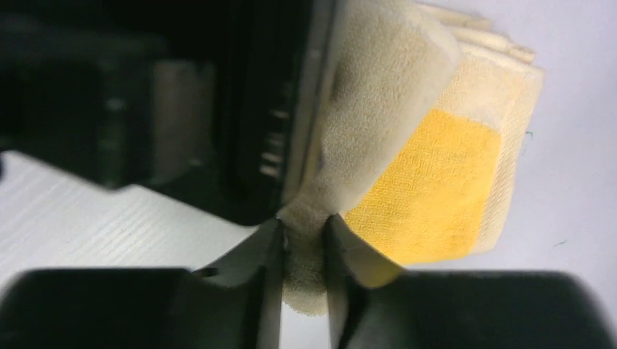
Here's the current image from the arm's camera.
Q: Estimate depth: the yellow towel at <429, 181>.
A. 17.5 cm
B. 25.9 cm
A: A. 17.5 cm
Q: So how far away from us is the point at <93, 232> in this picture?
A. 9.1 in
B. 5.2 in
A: B. 5.2 in
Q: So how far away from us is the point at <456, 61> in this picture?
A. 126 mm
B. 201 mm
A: A. 126 mm
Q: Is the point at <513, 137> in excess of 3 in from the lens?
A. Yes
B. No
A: A. Yes
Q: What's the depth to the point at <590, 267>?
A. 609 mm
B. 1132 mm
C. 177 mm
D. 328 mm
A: D. 328 mm
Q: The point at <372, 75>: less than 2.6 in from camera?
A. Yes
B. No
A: B. No
